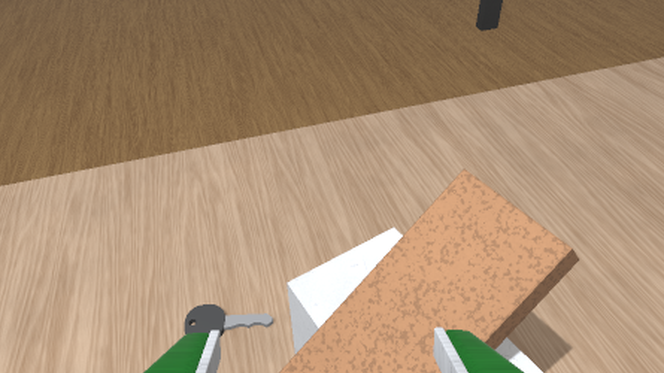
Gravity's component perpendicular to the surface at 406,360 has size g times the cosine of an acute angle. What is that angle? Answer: 37°
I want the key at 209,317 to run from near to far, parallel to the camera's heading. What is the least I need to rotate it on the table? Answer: 87°
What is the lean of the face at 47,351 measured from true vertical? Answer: 90°
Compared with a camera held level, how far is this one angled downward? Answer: 43°
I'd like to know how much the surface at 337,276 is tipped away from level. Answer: 0°
